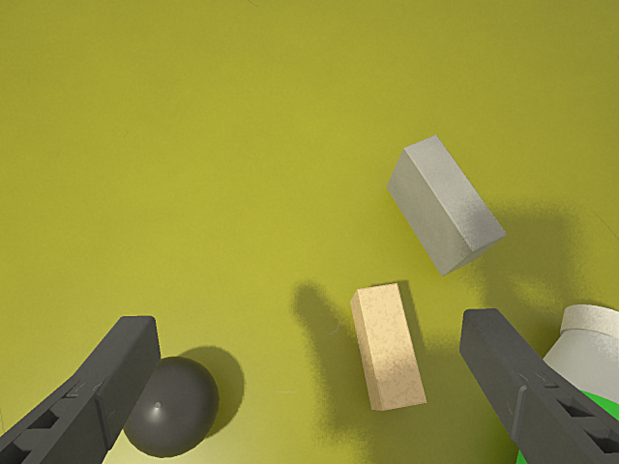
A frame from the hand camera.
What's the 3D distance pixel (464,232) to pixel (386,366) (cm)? 8 cm
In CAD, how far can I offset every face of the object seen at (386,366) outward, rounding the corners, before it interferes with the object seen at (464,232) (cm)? 4 cm
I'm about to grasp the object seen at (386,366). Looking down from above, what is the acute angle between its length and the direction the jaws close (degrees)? 82°
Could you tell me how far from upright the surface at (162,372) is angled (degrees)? 51°
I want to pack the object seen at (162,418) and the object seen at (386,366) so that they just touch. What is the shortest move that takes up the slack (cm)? 7 cm
